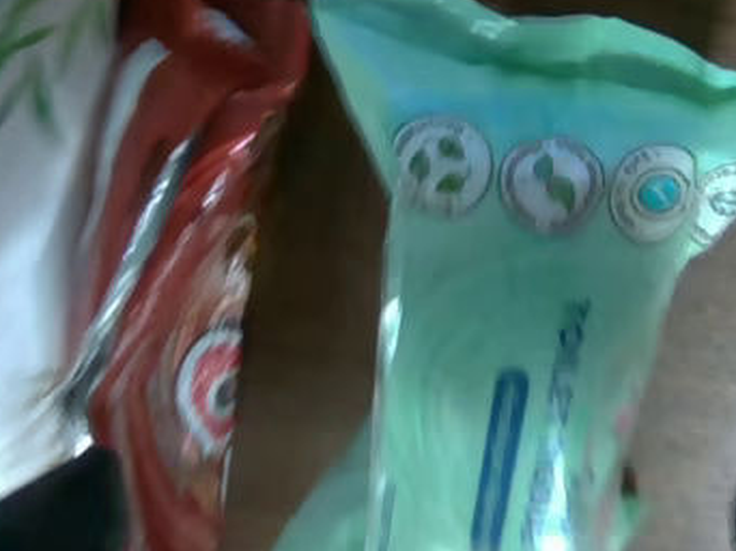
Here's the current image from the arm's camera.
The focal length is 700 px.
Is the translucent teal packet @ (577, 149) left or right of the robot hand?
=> right
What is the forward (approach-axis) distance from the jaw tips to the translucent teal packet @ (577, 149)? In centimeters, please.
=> 2.0 centimeters
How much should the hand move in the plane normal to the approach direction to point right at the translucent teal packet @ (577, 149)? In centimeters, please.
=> right 2.1 centimeters; up 4.1 centimeters
